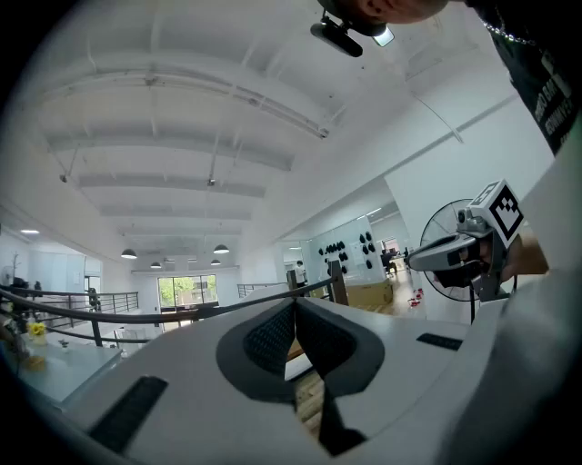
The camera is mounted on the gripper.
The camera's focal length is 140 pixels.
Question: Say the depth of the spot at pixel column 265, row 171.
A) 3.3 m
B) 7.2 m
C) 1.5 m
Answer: A

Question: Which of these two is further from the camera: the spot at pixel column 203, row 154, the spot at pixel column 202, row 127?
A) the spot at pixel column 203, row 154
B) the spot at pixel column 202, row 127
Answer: A

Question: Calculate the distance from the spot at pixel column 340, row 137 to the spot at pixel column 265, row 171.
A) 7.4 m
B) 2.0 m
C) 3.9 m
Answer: B

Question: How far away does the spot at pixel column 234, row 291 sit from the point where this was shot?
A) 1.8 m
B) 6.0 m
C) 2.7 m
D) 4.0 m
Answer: B

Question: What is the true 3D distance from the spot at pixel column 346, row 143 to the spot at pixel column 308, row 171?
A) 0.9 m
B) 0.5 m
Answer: A

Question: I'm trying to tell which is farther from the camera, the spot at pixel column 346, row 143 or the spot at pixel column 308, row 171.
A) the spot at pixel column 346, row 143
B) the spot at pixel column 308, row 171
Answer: B

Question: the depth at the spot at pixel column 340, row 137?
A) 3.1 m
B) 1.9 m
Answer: B

